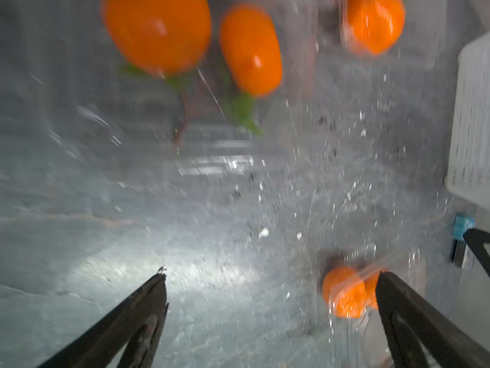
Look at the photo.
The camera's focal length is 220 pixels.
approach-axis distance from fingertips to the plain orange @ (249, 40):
0.12 metres.
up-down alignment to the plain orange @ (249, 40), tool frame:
0.09 metres up.
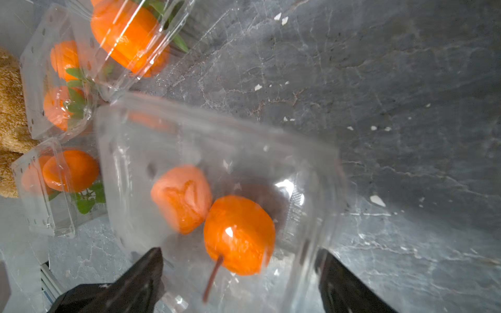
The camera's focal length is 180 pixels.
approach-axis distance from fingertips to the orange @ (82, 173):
0.15 metres.
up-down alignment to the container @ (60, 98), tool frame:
0.05 metres up.
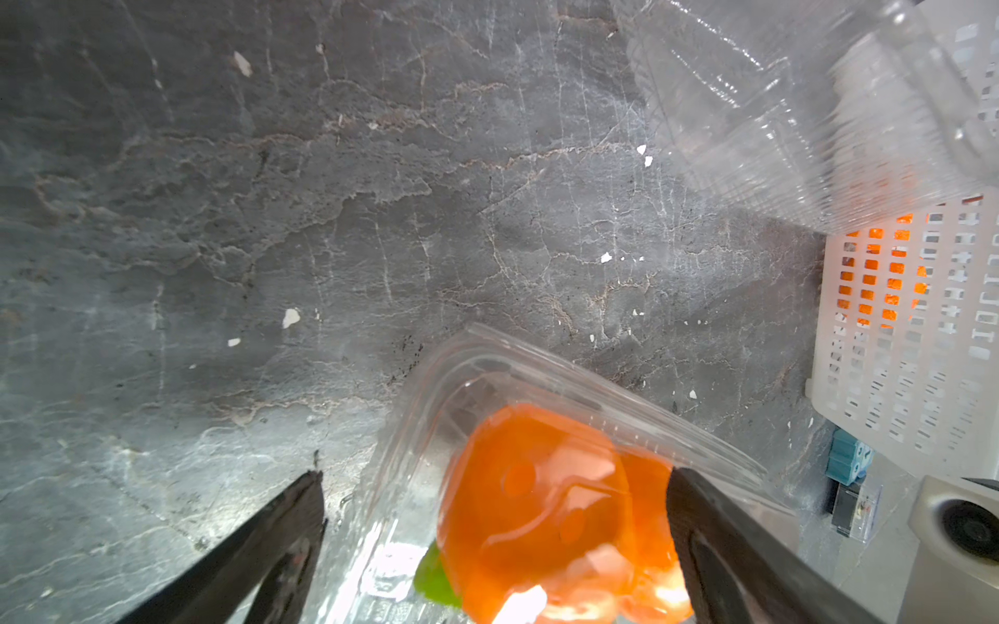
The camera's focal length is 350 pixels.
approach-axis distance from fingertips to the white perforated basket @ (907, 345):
0.13 metres.
